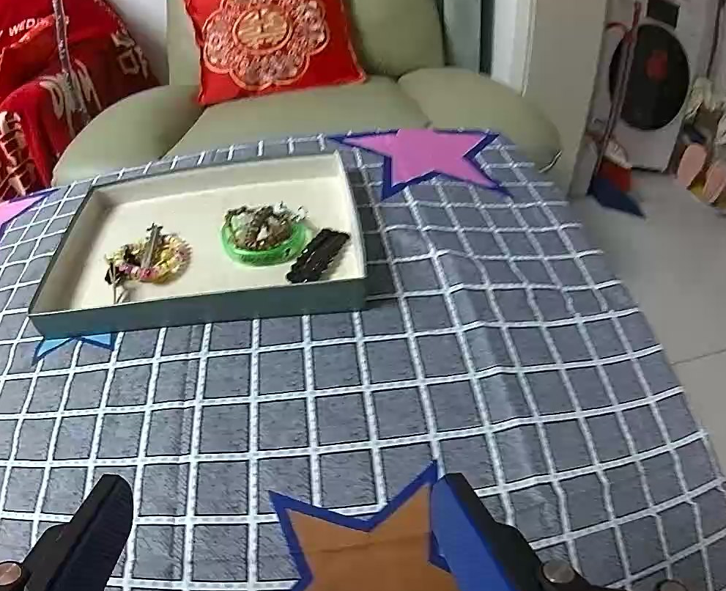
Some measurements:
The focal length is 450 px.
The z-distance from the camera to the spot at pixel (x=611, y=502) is 24.9cm.
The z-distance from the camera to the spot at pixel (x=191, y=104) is 96.5cm.
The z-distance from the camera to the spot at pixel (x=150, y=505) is 23.7cm.
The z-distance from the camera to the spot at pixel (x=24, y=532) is 20.9cm.
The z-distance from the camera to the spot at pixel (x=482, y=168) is 53.2cm.
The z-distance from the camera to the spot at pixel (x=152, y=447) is 26.6cm.
